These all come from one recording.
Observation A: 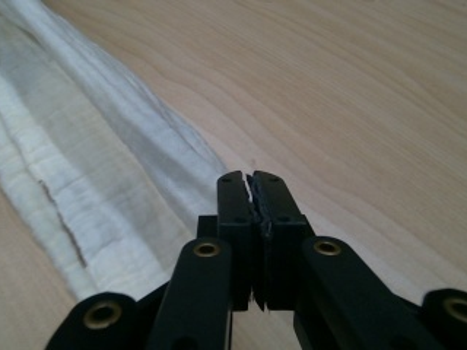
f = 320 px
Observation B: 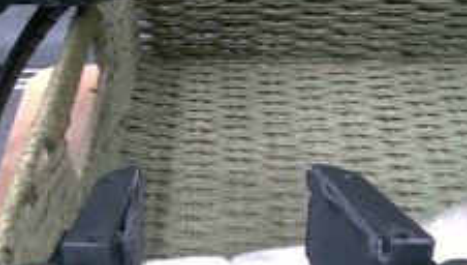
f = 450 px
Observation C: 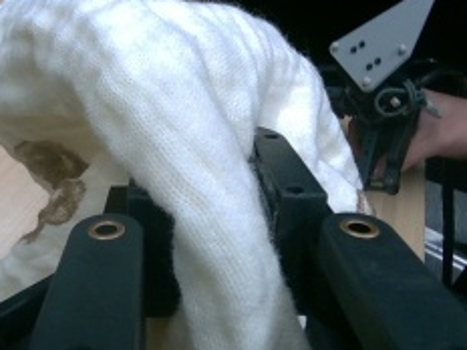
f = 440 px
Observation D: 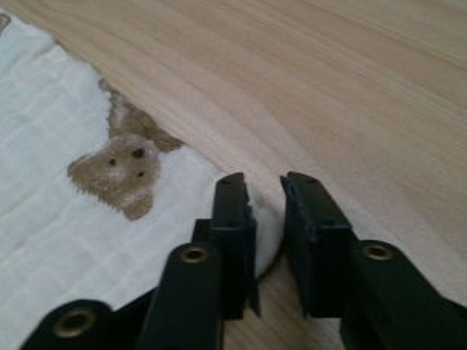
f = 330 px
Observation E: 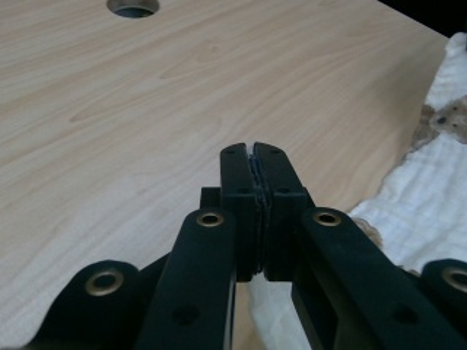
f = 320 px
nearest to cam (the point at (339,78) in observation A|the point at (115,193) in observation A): point at (115,193) in observation A
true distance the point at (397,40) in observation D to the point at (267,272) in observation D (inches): 5
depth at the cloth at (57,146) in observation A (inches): 7
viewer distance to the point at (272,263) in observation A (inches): 3
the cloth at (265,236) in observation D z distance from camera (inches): 4
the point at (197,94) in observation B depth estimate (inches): 13
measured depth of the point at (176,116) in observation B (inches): 12
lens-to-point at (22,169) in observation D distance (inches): 5
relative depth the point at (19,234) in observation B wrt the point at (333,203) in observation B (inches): 3
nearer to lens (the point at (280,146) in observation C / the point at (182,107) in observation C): point at (182,107) in observation C
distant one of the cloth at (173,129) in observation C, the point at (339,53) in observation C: point at (339,53) in observation C
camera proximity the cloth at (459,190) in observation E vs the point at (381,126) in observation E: cloth at (459,190) in observation E
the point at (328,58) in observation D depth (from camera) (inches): 6
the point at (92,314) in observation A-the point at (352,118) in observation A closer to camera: point at (92,314) in observation A
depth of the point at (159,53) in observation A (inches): 9
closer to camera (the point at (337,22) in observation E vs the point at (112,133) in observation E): point at (112,133) in observation E
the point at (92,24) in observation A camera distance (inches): 10
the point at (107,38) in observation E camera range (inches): 11
